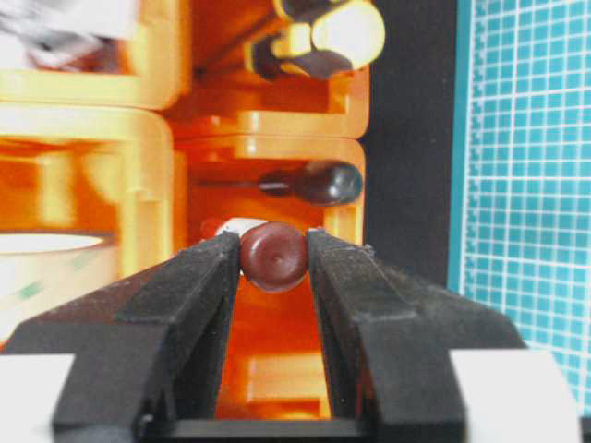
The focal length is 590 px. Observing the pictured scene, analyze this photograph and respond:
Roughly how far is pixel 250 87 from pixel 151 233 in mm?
170

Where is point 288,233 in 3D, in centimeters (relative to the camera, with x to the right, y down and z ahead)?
(0.1, 0.4, 15.3)

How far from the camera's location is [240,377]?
0.247 meters

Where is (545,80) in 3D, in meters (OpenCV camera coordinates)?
(0.152, -0.080, 0.342)

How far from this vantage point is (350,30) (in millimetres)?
216

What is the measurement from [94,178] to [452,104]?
232mm

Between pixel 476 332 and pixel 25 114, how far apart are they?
0.152m

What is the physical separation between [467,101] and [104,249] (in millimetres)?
270

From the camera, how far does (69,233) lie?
0.209m

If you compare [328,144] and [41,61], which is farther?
[328,144]

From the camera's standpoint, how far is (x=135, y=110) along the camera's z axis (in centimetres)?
18.6

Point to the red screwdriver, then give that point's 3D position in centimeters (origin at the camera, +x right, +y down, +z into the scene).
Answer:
(274, 256), at (-0.3, 1.0, 15.2)

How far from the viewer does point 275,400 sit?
250 mm

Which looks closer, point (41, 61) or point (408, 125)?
point (41, 61)

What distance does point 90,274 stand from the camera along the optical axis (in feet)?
0.625

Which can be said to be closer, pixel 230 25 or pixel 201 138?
pixel 201 138

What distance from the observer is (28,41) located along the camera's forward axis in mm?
201

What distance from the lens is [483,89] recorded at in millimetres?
371
